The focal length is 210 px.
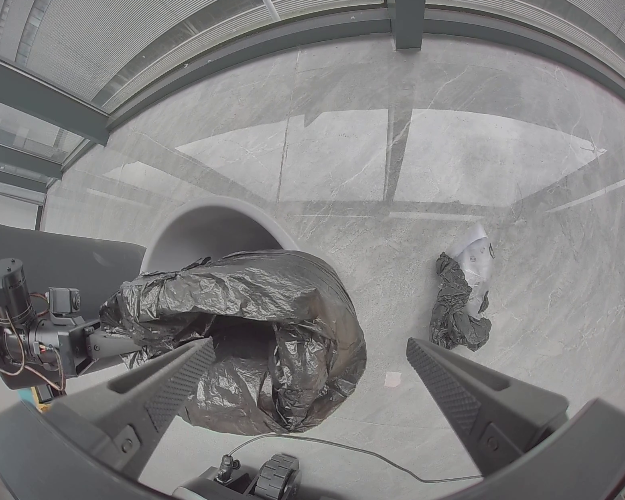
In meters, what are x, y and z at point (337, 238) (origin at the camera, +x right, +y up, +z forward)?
(0.047, 0.021, 0.384)

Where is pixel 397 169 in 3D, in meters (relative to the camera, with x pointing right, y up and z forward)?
(0.162, 0.150, 0.361)

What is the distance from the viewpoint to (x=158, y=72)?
0.512 metres

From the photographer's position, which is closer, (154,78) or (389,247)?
(389,247)

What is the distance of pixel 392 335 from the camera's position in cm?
33.8

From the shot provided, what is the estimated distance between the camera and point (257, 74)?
44.3cm

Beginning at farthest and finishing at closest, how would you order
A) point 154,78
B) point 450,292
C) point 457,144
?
point 154,78 > point 457,144 > point 450,292

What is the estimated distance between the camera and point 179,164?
19.58 inches

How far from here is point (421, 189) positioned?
348 mm

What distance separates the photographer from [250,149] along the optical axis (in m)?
0.428

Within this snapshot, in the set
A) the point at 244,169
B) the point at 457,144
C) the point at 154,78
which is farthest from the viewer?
the point at 154,78

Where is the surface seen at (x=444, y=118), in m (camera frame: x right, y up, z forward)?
(0.274, 0.266, 0.336)

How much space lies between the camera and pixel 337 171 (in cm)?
37.8

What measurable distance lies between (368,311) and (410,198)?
0.715ft

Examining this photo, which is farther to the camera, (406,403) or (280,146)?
(280,146)

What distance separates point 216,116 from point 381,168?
46.2 cm

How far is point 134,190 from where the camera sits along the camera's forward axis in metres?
0.564

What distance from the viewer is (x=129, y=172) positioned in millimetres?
589

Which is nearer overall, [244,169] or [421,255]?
[421,255]

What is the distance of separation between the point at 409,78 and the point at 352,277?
44.5 cm

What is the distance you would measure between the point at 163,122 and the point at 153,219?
367mm

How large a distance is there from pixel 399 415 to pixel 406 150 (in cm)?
50.7

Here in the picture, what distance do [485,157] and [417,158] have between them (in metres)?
0.146
